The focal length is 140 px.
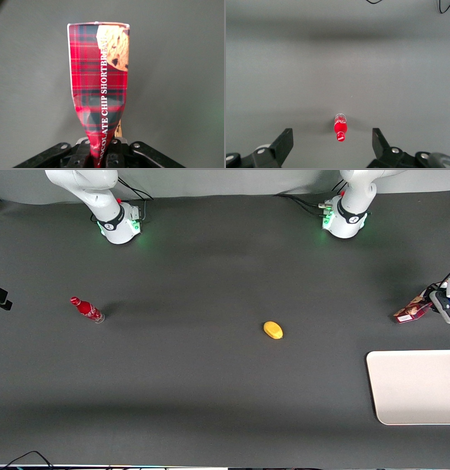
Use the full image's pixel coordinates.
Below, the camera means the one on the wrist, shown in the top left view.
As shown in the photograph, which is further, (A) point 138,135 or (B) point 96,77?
(A) point 138,135

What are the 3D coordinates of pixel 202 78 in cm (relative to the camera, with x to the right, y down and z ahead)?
(17.2, -1.4, 26.0)

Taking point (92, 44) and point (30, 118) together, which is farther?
point (30, 118)

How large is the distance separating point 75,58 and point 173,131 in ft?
0.81

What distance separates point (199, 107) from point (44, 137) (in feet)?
0.93

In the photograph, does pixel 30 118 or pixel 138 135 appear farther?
pixel 138 135

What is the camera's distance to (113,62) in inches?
3.35

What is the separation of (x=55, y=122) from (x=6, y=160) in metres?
0.08

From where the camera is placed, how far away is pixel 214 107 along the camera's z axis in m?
0.28

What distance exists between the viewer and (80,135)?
21.4cm

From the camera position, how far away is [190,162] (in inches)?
11.03

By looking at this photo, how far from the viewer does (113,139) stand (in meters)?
0.12

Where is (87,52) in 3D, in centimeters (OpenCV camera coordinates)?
(-1.6, -2.0, 8.3)

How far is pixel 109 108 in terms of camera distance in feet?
0.29

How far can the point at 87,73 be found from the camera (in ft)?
0.28

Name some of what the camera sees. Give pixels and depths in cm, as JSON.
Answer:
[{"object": "tartan carton", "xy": [99, 80], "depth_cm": 8.7}]

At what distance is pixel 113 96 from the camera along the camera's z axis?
89mm

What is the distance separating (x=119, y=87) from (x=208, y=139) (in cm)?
30.1
